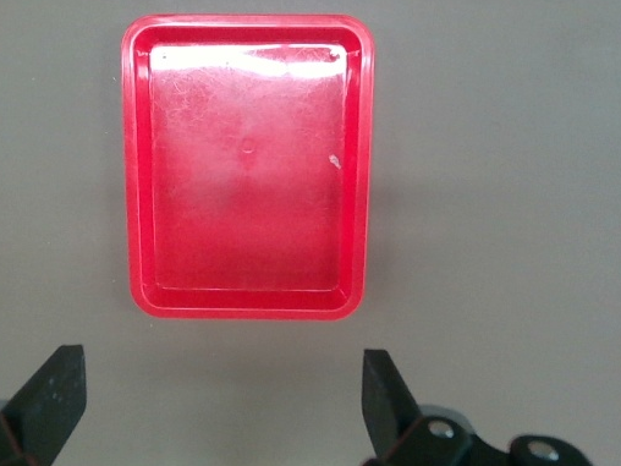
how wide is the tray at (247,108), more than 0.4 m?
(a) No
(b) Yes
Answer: (a)
